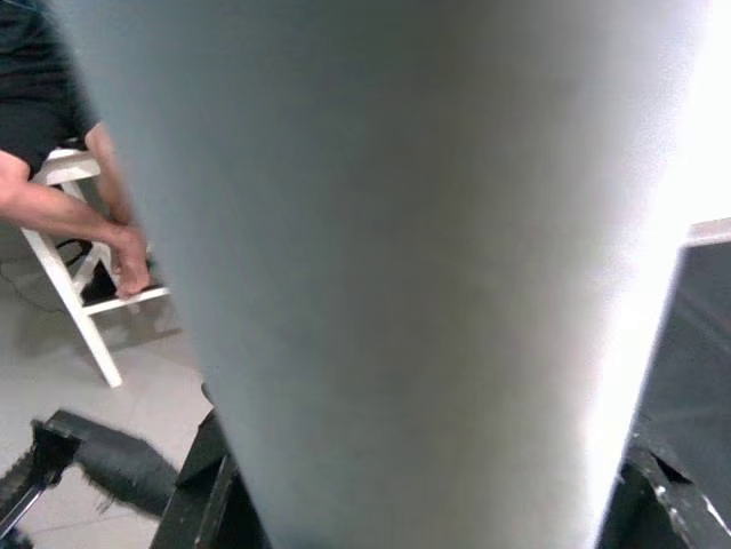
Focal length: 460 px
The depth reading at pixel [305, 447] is 2 inches.
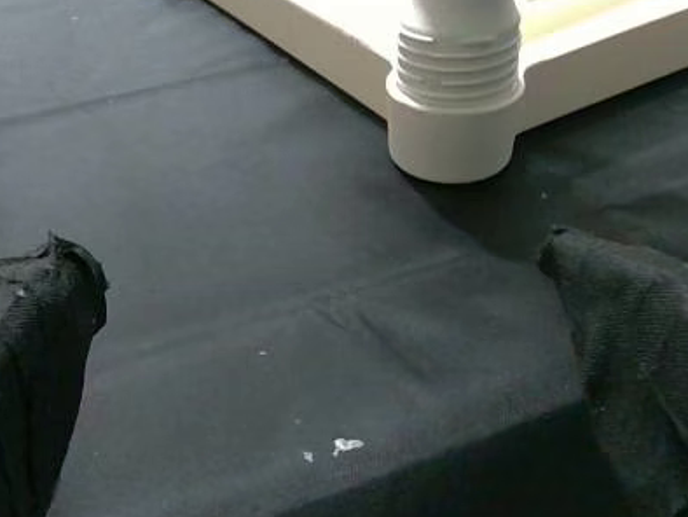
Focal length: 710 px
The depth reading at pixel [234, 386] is 8 inches.
